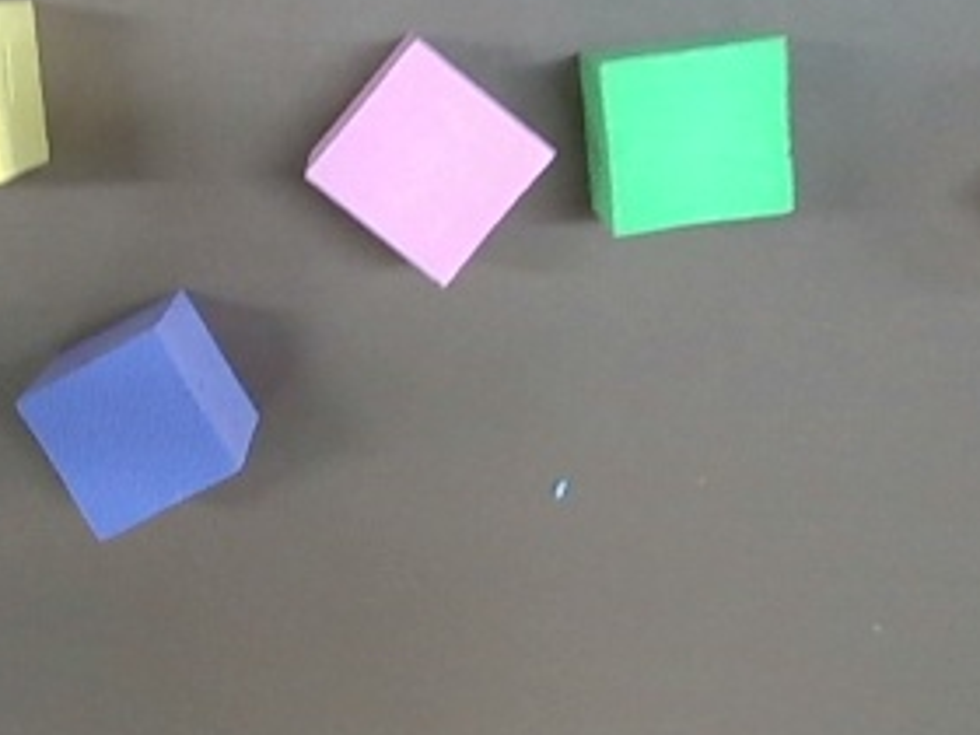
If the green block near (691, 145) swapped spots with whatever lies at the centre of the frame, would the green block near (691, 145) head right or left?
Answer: Left
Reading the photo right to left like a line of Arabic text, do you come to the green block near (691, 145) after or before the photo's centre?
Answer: Before
